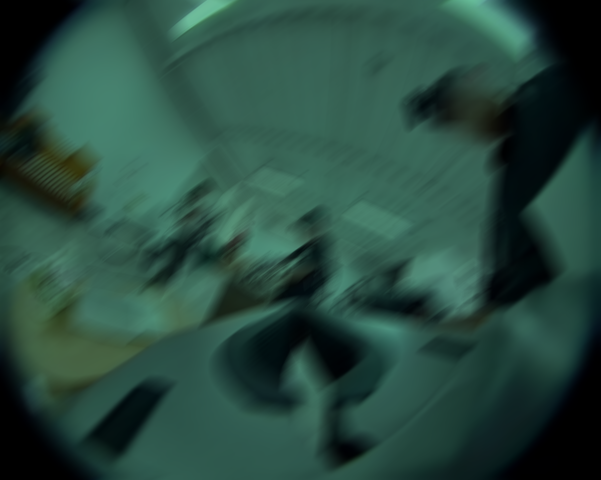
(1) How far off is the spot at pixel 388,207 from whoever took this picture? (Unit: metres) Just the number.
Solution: 2.6
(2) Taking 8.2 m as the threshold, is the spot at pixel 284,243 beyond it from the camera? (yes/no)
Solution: No.
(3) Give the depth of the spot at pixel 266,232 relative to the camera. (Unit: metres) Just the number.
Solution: 5.2
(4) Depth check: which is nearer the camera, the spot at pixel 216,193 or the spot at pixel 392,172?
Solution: spot at pixel 392,172
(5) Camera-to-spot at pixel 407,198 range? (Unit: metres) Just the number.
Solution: 2.2
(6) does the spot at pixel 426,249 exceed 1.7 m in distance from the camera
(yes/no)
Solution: Yes.
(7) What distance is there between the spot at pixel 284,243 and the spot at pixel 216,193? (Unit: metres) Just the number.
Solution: 2.8
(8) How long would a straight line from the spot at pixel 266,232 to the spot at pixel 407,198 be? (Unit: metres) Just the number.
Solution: 4.5
